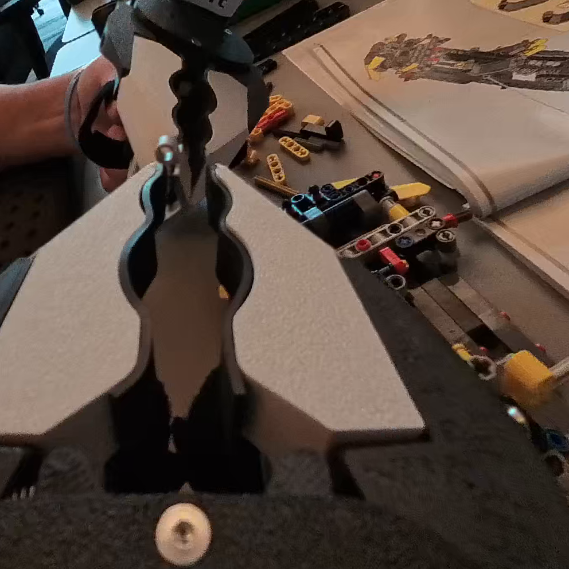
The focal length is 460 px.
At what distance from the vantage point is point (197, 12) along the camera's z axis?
0.247 metres

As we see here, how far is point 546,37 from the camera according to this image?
309mm

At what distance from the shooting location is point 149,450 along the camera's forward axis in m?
0.215

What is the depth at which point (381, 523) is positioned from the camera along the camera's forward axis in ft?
0.190

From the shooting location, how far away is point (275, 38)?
1.377 feet

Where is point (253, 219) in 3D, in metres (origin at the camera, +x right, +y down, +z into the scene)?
(-0.009, -0.016, 0.106)

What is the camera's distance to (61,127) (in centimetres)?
33.5

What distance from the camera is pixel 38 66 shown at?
3.429 feet

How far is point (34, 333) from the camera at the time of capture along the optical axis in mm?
73

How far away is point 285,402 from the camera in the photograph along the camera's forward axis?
0.235 feet

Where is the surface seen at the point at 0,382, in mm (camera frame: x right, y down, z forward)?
(-44, 15, 65)
